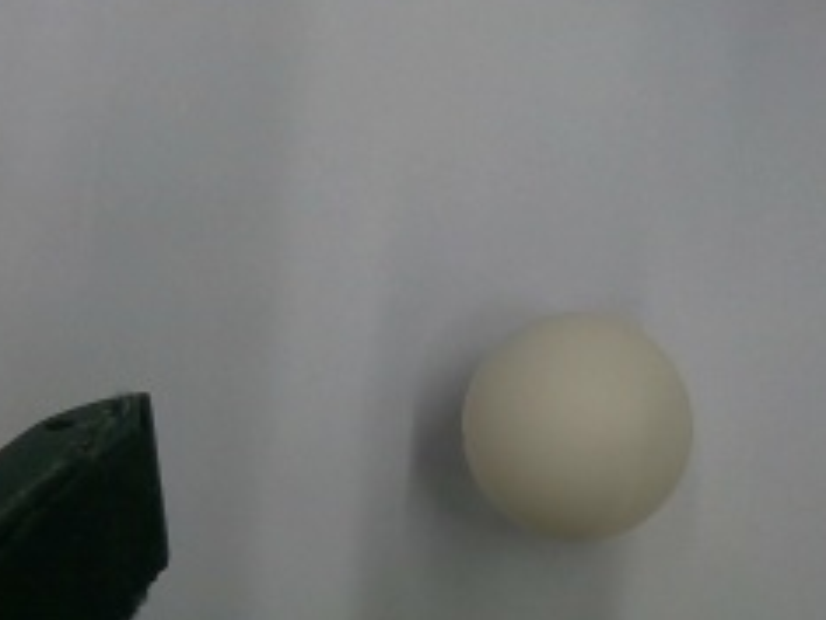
Looking at the picture, what's the actual width of the white ball at <579, 425>? -> 39mm
